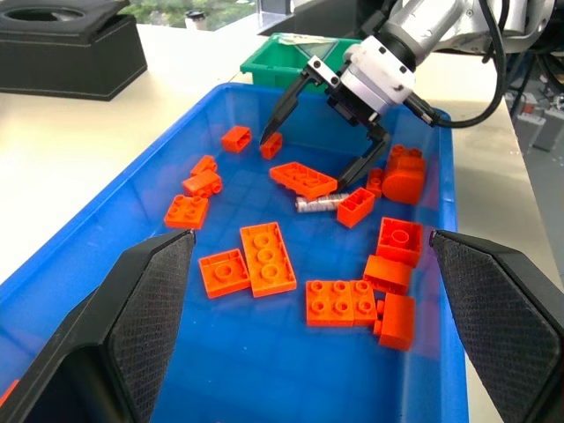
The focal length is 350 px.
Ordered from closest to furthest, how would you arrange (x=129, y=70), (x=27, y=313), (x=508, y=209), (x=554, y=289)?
1. (x=554, y=289)
2. (x=27, y=313)
3. (x=508, y=209)
4. (x=129, y=70)

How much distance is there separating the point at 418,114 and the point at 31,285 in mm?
295

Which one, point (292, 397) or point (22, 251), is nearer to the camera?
point (292, 397)

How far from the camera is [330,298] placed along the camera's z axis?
0.228 metres

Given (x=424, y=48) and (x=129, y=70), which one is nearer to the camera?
(x=424, y=48)

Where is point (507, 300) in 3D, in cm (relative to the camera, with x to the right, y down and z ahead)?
(4.5, 1.7, 6.9)

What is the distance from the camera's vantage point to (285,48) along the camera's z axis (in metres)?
0.447

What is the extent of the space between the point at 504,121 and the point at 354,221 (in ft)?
1.014

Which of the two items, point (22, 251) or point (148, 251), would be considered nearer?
point (148, 251)

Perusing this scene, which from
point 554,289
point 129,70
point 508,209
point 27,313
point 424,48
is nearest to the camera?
point 554,289

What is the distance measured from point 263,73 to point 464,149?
0.238 meters

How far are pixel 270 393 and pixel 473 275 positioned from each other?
0.151 m

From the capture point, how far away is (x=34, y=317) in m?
0.191

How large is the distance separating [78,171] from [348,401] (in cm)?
33.3

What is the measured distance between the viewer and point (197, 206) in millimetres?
294

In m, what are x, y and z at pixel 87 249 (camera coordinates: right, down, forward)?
(-0.124, 0.022, 0.220)

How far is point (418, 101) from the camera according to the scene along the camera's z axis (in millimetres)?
282

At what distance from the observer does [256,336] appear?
219 millimetres

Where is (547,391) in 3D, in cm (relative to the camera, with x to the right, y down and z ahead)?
(4.5, 3.0, 5.9)

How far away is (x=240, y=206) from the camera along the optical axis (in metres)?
0.307

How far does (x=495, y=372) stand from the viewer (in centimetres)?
7.2

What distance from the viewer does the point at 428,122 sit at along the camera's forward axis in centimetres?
28.9
